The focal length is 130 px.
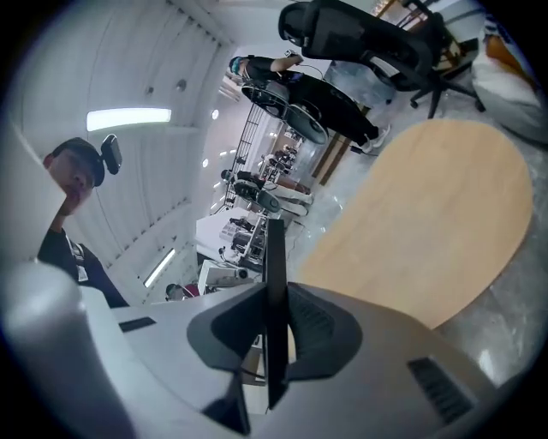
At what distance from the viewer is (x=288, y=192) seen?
234.6cm

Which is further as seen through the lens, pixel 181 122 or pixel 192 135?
pixel 192 135

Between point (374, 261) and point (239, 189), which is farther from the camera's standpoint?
point (239, 189)

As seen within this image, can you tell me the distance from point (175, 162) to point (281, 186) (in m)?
2.334

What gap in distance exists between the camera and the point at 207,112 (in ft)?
6.724

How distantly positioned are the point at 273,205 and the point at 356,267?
197.6 centimetres

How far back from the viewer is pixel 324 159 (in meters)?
2.140

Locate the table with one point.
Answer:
[428, 214]

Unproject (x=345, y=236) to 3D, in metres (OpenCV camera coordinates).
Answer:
(0.274, 0.065, 0.472)

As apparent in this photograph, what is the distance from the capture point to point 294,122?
1.035m

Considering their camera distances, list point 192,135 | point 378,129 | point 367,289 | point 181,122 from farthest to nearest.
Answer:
point 192,135 > point 181,122 > point 378,129 > point 367,289

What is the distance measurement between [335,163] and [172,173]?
3.224 meters

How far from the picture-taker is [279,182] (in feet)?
8.424

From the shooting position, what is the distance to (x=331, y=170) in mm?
1929

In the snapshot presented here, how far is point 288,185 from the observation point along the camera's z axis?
259.8 centimetres

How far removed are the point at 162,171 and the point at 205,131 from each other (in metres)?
1.242

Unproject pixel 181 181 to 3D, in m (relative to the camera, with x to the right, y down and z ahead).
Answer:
(-2.324, -0.947, 2.715)

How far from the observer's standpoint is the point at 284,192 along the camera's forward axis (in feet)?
7.650
